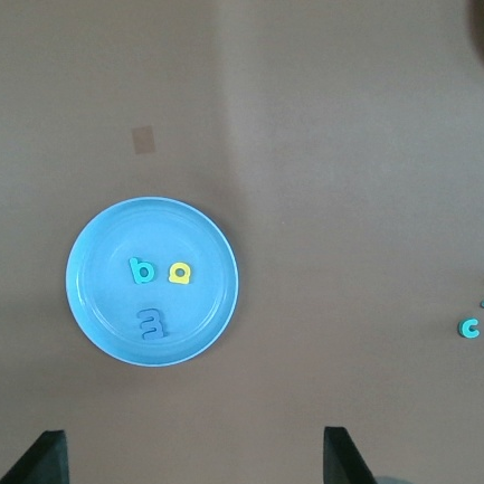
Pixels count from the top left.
The blue plate at (x=152, y=273) measures 196 mm across.
The blue plate at (x=152, y=273) is at a depth of 513 mm.
